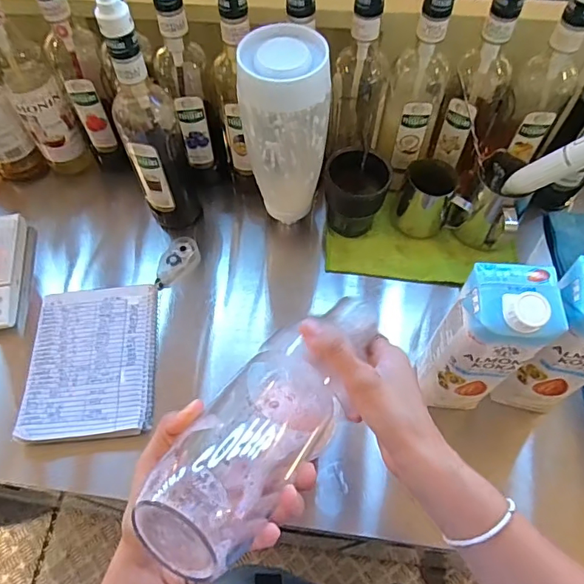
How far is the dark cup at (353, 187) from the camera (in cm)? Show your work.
Edge pixels: (356, 148), (356, 237)
True size ≈ 12.5 cm
Size in pixels = 237 - 148 = 89 px
Focal length ≈ 480 px
Distance from the camera = focal length · true size / size in pixels = 480 · 12.5 / 89 = 67.4 cm
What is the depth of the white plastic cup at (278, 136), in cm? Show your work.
Edge pixels: (283, 23), (283, 223)
True size ≈ 24.7 cm
Size in pixels = 223 - 23 = 200 px
Distance from the camera = focal length · true size / size in pixels = 480 · 24.7 / 200 = 59.3 cm
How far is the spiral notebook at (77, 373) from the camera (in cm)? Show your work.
Edge pixels: (85, 290), (85, 440)
True size ≈ 19.0 cm
Size in pixels = 440 - 290 = 150 px
Distance from the camera = focal length · true size / size in pixels = 480 · 19.0 / 150 = 60.8 cm
